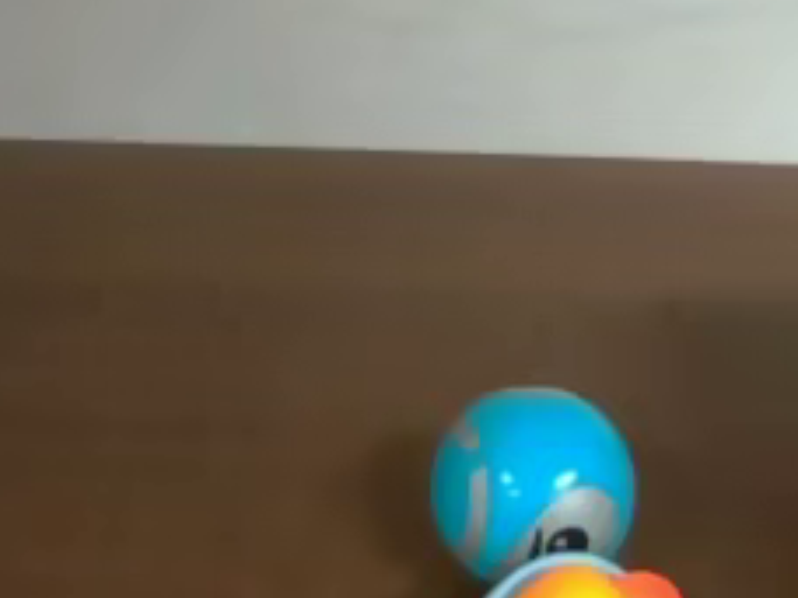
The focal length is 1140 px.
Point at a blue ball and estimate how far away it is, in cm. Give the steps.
Position in the image: (530, 466)
Opposite edges: (430, 497), (626, 460)
Size in the image = √((626 − 430)² + (497 − 460)²) = 199 px
Real size ≈ 5.7 cm
Depth = focal length × real size / size in the image = 1140 × 5.7 / 199 = 32.7 cm
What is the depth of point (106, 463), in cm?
39.5
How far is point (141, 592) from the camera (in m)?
0.34
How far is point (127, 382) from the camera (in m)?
0.44
